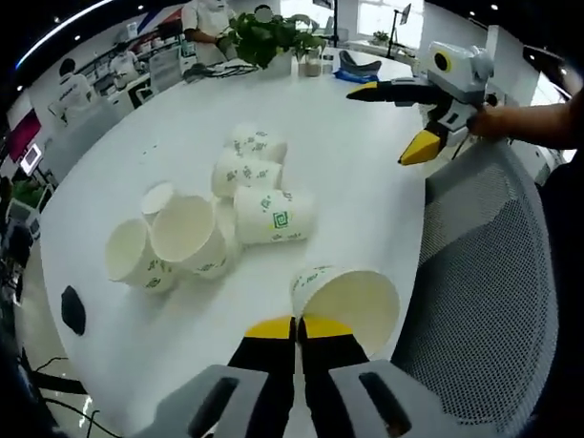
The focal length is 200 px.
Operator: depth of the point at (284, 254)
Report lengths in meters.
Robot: 0.243
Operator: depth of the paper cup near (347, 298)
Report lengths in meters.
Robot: 0.108
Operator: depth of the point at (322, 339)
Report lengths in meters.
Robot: 0.077
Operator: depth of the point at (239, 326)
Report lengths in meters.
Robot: 0.194
